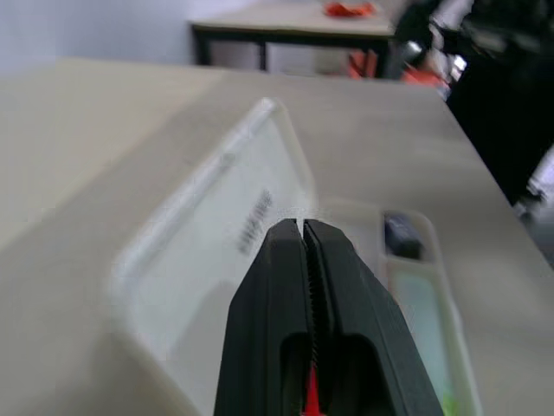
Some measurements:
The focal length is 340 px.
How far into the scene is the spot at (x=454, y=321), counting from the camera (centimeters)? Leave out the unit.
19.9

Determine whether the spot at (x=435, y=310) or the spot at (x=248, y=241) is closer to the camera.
spot at (x=248, y=241)

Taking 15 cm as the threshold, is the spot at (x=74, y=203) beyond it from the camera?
yes

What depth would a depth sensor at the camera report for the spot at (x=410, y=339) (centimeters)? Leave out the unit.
6.2

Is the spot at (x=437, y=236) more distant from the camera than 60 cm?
no

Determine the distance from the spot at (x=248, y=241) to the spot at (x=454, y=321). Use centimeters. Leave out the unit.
13.1

